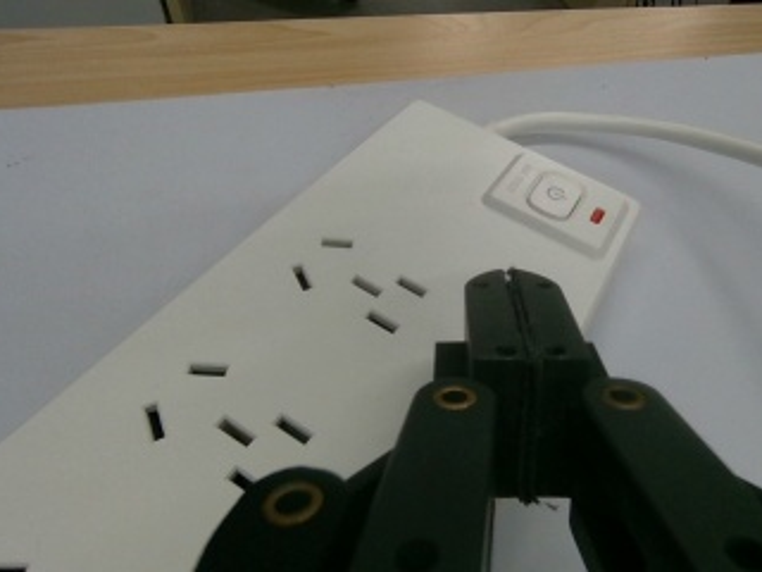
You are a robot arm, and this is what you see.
> If x increases rightward in the image, is the image x of the white power strip minus the image x of the white switch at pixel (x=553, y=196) negative or positive?
Negative
> If the items were numbered upward starting from the bottom of the picture, which of the white switch or the white power strip gets the smaller number?
The white power strip
> If the white power strip tows the white switch behind it, which way is the pair heading in the image, left or right?
Left
> If you slide a card upward over the picture from the bottom, which of the white switch or the white power strip disappears sooner?
The white power strip
